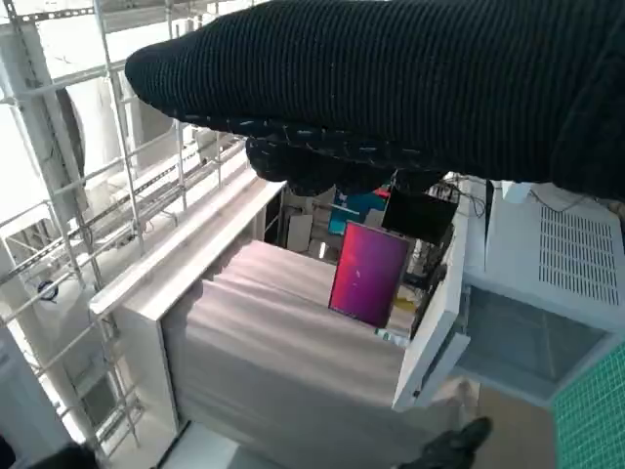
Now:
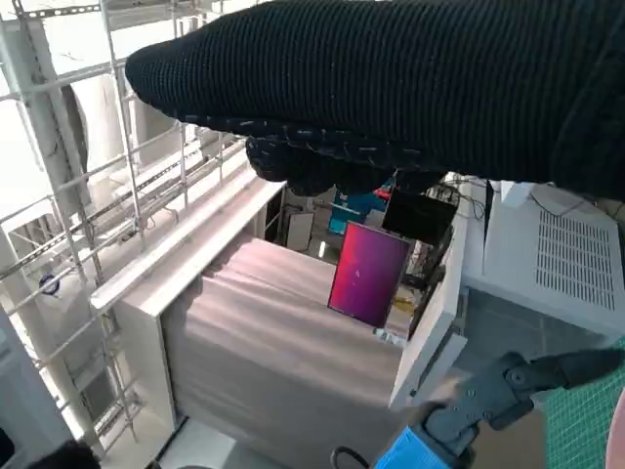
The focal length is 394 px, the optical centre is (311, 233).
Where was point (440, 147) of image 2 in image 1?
on the gripper
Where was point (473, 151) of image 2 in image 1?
on the gripper
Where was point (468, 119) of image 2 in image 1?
on the gripper
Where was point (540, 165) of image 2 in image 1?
on the gripper
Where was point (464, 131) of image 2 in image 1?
on the gripper
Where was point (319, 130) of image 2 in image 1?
on the gripper
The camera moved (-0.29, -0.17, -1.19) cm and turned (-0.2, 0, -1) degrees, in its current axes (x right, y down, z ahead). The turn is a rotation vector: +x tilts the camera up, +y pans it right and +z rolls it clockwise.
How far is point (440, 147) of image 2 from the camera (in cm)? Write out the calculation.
Match in image 1: it moves with the camera, so can't triangulate
Depth by eye ~ 6.7 cm
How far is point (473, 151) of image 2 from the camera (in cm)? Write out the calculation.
Match in image 1: it moves with the camera, so can't triangulate
Depth by eye ~ 6.6 cm
